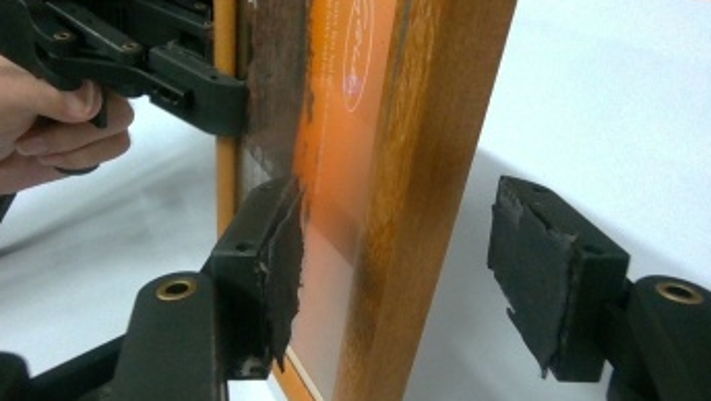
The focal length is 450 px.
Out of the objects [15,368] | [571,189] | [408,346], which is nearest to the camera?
[15,368]

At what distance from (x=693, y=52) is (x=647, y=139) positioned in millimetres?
88

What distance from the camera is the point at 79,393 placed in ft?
0.209

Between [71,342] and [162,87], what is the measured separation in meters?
0.164

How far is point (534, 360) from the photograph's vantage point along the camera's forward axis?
0.565 feet

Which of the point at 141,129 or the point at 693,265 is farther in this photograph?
the point at 141,129

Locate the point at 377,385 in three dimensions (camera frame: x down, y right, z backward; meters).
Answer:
(0.041, 0.005, -0.101)

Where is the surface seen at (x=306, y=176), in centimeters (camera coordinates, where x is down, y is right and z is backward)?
(-0.7, -1.4, -12.7)

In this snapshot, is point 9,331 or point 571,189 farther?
point 9,331

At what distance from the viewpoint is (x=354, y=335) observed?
0.319 feet

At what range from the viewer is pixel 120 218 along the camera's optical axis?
30.9 cm

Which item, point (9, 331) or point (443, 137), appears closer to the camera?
point (443, 137)

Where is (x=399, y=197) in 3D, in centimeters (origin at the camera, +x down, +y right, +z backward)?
(-0.1, 0.8, -7.8)

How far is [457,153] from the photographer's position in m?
0.078

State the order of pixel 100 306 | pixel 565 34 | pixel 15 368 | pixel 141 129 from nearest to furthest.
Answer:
pixel 15 368
pixel 100 306
pixel 565 34
pixel 141 129

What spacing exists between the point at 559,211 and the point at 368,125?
0.129 feet

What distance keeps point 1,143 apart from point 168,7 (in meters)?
0.107

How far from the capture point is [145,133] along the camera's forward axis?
38.5 centimetres

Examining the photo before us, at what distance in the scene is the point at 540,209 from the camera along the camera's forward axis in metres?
0.083

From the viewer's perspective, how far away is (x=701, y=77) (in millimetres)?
254

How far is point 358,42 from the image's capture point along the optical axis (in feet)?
0.291

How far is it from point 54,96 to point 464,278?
19.6 cm

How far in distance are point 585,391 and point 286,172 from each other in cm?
13.1
